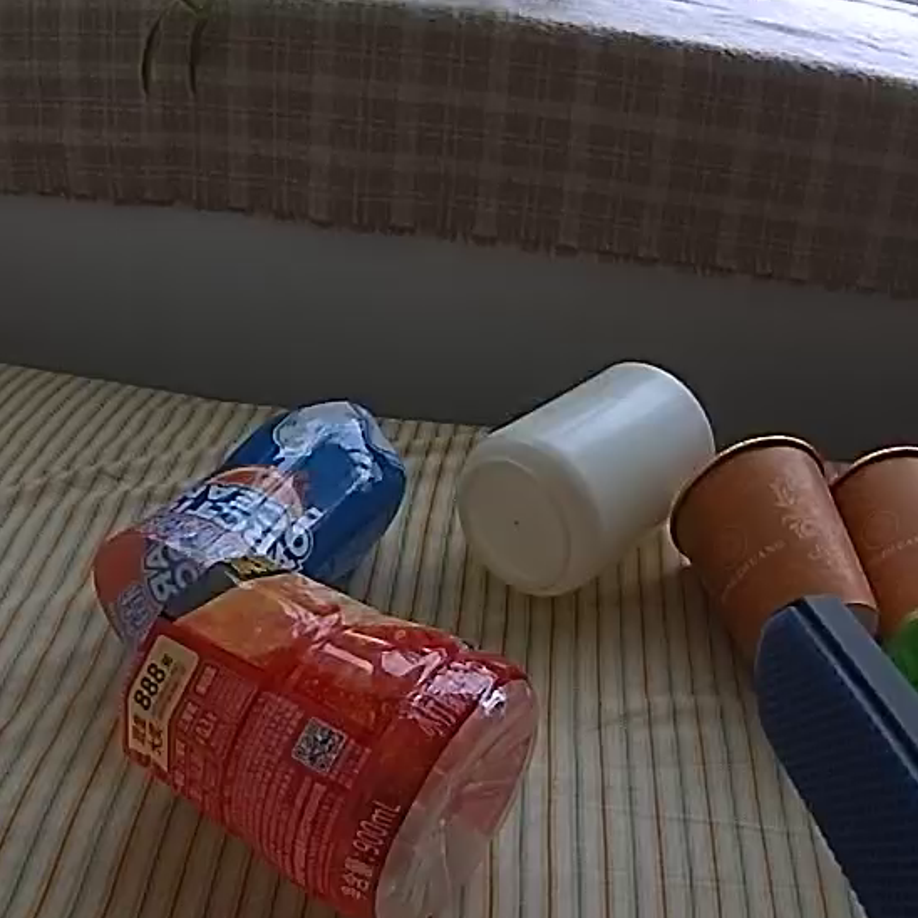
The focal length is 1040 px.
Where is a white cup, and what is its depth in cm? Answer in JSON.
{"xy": [573, 481], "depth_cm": 36.9}
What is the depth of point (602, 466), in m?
0.375
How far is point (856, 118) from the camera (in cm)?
52.8
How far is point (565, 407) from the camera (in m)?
0.403
